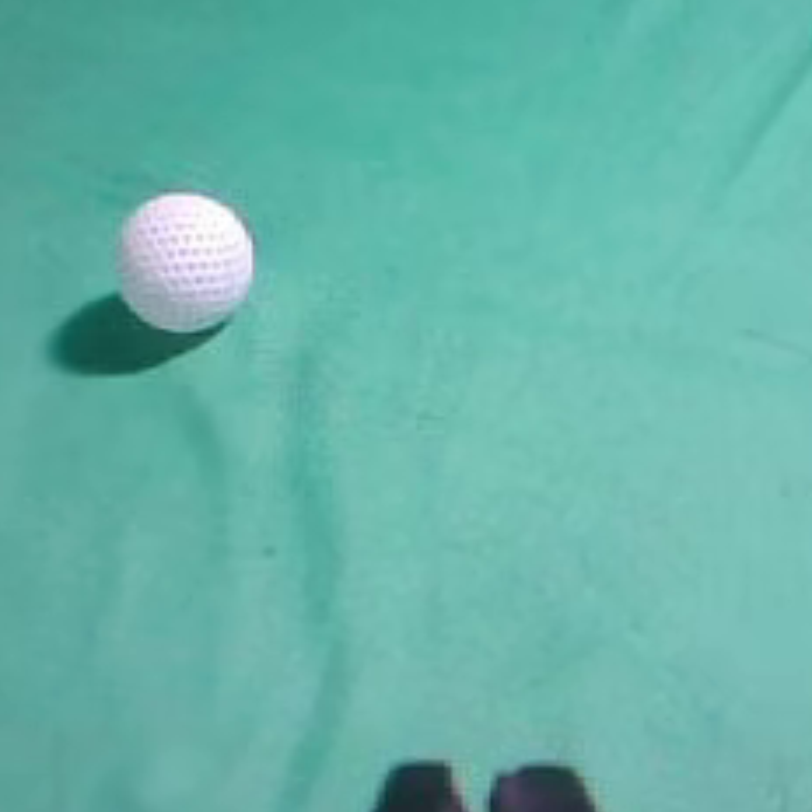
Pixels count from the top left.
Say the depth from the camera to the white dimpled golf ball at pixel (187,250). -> about 492 millimetres
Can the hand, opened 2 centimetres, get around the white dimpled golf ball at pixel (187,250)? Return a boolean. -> false
